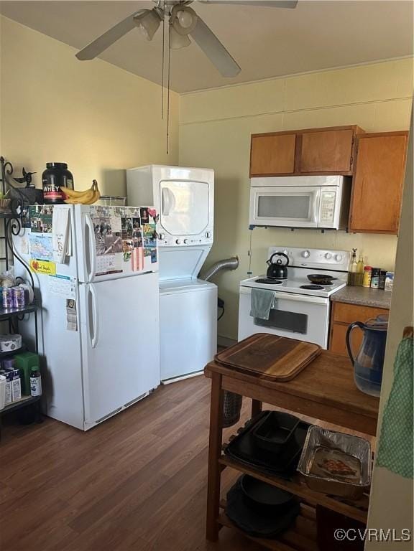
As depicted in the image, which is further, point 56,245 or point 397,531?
point 56,245

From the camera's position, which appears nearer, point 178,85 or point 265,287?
point 265,287

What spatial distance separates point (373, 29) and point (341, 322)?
206cm

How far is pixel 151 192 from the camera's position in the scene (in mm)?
3215

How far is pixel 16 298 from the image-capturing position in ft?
8.27

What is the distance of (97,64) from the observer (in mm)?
3221

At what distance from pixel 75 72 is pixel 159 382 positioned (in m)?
2.65

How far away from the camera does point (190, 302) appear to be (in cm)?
337

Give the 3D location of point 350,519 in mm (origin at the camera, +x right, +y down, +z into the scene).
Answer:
(560, 953, 1486)

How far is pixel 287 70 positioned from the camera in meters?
3.39

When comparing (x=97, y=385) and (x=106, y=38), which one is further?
(x=97, y=385)

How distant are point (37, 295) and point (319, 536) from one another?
2225mm

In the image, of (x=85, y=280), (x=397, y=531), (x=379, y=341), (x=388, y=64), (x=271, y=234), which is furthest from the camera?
(x=271, y=234)

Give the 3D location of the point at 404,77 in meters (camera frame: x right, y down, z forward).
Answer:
(1.57, -1.58, 3.03)

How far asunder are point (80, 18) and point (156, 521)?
3040 millimetres

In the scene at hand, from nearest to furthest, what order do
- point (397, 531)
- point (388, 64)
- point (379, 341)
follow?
point (397, 531) < point (379, 341) < point (388, 64)

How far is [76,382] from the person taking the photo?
2.59 meters

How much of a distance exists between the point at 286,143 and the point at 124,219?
1.55 metres

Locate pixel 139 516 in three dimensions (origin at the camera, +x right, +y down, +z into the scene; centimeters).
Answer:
(-34, 121, 191)

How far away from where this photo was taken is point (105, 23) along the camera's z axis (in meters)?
2.57

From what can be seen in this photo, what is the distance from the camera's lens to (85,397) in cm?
257

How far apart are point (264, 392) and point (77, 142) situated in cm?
262

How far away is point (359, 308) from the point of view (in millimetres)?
2857
